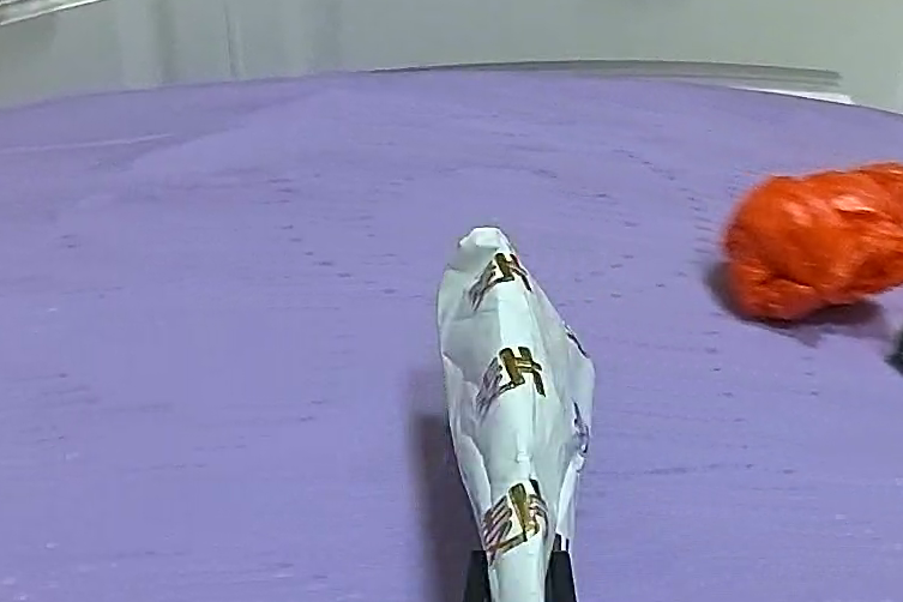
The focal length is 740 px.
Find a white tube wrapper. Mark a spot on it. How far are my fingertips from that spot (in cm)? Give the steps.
Where the fingertips would meet: pixel (523, 589), depth ≈ 13.1 cm
White tube wrapper: pixel (516, 363), depth ≈ 12.8 cm
Forward = object depth - fingertip depth = 12.8 - 13.1 = -0.3 cm
Right of the fingertips ≈ -0.1 cm
Down from the fingertips ≈ -4.0 cm
Straight-line distance = sqrt(forward^2 + right^2 + down^2) = sqrt((-0.3)^2 + (-0.1)^2 + (-4.0)^2) = 4.0 cm
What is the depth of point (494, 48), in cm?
65.5
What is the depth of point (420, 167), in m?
0.29
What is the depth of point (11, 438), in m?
0.18
